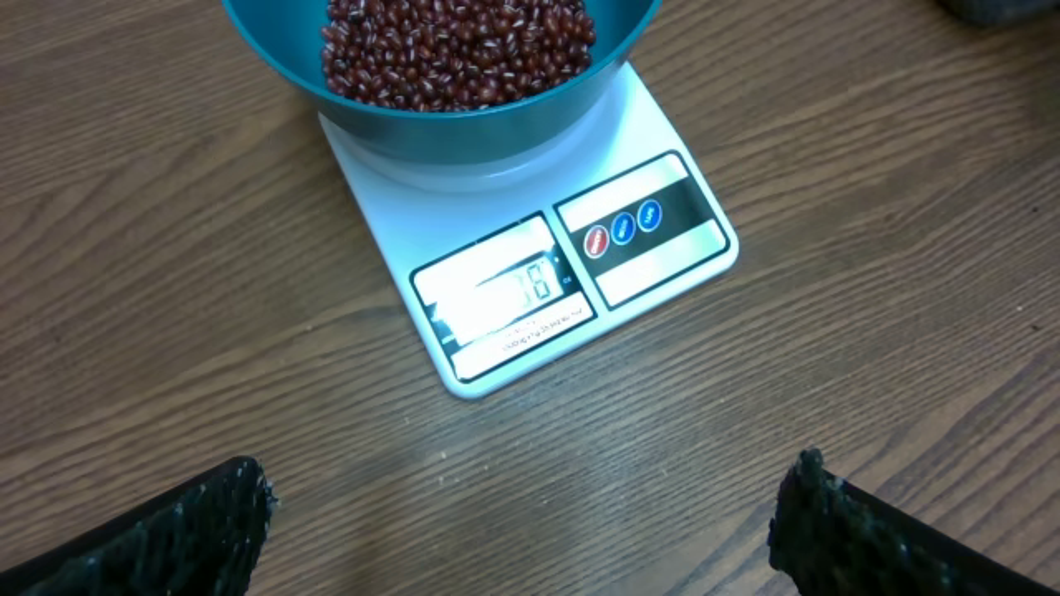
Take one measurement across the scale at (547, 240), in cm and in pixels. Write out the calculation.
Actual size ≈ 15.2 cm
Edge pixels: (387, 264), (670, 122)
Size in the image = sqrt((670 - 387)^2 + (264 - 122)^2) = 317 px
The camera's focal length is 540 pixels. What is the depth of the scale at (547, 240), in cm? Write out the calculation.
Depth = focal length * actual size / size in the image = 540 * 15.2 / 317 = 25.9 cm
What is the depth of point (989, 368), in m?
0.253
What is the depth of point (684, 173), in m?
0.257
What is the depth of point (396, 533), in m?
0.230
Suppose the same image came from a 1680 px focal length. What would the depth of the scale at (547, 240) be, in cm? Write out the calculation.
Depth = focal length * actual size / size in the image = 1680 * 15.2 / 317 = 80.6 cm
